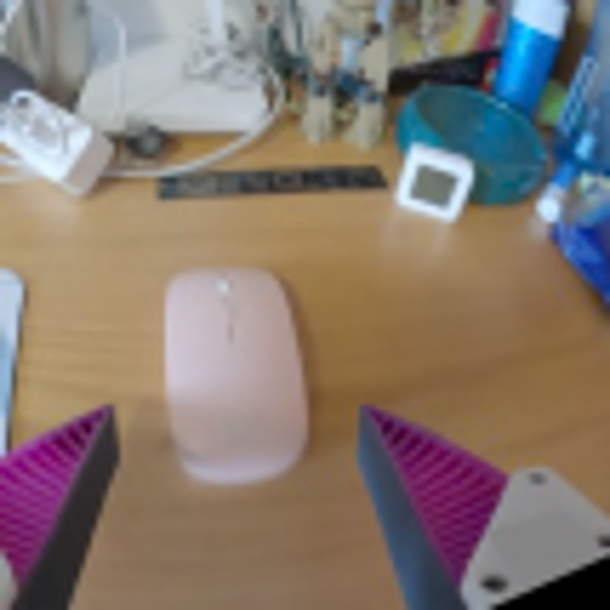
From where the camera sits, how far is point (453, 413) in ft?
0.795

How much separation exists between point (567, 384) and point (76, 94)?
41.2cm

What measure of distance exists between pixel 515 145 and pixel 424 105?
0.085 m

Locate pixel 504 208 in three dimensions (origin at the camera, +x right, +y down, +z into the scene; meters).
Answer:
(0.152, -0.067, 0.350)

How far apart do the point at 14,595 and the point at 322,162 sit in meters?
0.333

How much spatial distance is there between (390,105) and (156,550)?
1.277 ft

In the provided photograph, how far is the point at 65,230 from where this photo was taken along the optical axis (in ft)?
0.914

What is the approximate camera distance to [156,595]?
170 millimetres

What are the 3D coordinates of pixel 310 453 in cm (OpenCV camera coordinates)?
(0.4, 6.8, 22.1)

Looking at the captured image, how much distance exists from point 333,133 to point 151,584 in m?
0.328

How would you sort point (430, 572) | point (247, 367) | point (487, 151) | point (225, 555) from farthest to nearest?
point (487, 151) → point (247, 367) → point (225, 555) → point (430, 572)

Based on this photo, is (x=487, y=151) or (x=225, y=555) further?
(x=487, y=151)

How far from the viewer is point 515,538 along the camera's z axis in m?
0.087

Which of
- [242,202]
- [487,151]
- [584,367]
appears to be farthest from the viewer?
[487,151]

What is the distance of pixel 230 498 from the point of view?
202 millimetres

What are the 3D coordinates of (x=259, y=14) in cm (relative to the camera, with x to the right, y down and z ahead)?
(-2.9, -21.9, 33.3)

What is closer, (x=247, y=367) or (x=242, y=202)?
(x=247, y=367)

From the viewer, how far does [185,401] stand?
0.213m

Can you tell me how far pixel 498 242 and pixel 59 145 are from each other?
295 millimetres

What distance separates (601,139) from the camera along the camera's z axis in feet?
1.218

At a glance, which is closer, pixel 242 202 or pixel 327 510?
pixel 327 510

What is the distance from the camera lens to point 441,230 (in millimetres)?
324

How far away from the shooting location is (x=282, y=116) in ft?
1.247
